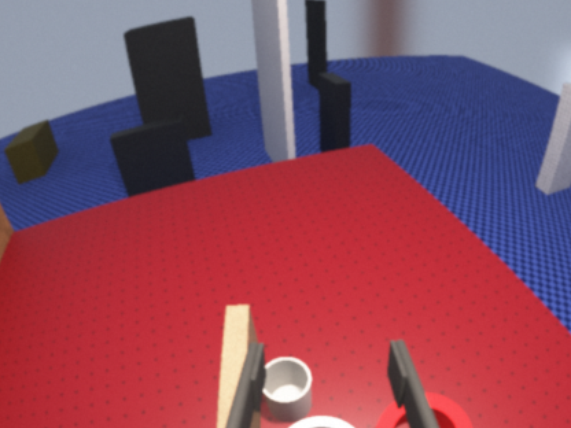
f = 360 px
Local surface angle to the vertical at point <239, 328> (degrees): 89
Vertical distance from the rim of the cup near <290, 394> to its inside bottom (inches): 2.7
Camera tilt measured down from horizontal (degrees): 36
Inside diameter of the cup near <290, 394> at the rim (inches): 2.1
